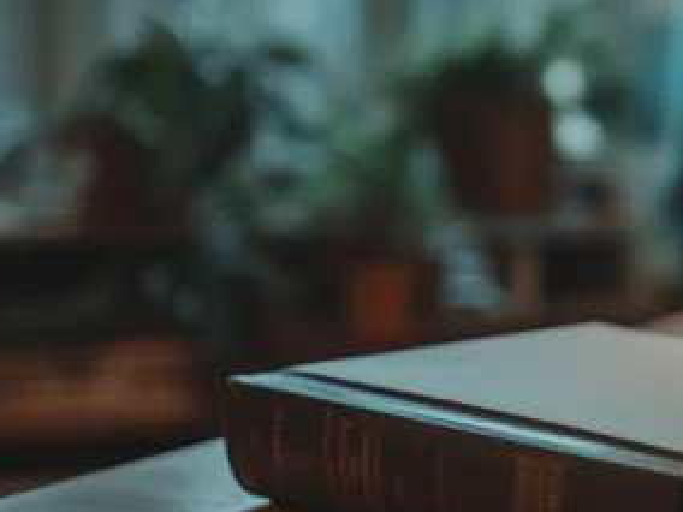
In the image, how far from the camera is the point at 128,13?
311 centimetres

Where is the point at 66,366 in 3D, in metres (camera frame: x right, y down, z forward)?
(-0.34, 0.14, 2.58)

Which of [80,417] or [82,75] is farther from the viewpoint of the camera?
[82,75]

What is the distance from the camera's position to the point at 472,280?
2940 millimetres

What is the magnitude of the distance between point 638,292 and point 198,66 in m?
0.76

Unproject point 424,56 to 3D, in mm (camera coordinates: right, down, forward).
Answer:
(116, -279, 2833)

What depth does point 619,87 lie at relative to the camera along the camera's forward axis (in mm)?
2849

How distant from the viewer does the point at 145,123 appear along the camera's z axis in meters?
2.68

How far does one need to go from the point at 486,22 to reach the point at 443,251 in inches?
12.9

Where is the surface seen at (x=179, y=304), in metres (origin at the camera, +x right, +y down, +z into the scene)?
(-0.21, 0.06, 2.64)

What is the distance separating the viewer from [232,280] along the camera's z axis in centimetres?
259

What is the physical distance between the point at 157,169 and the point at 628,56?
2.53 ft

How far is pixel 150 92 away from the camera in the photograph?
263 cm

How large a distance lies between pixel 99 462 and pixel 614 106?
866 millimetres

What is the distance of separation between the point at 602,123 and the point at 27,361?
88 centimetres

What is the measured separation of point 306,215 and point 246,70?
0.22 meters

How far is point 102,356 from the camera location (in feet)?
8.48

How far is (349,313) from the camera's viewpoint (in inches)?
106

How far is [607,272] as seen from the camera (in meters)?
2.93
